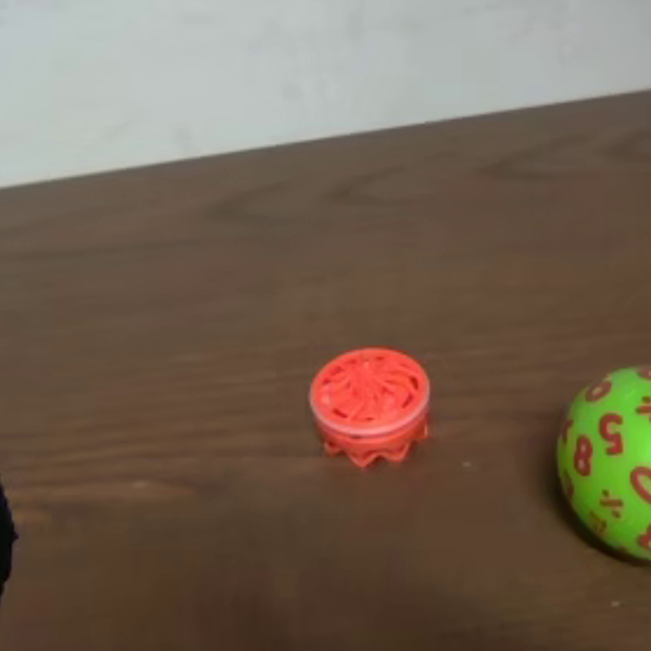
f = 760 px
> Width across the orange disc, please. Use cm. No need to be exact. Leave out the unit.
5
